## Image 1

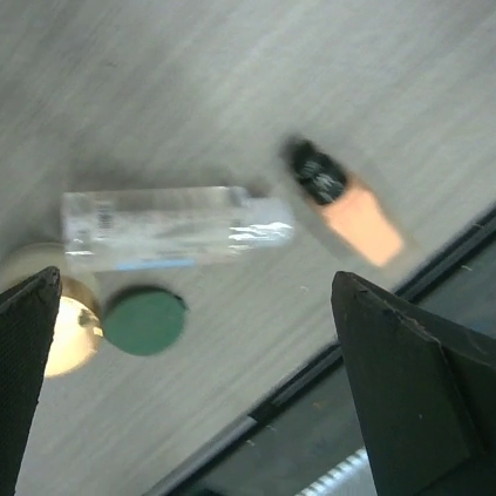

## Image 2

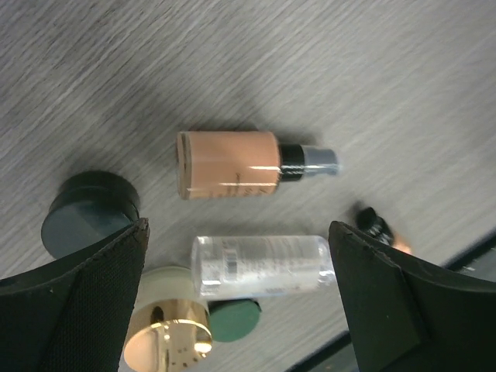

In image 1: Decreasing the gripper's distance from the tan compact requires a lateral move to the right.
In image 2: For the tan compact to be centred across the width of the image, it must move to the right.
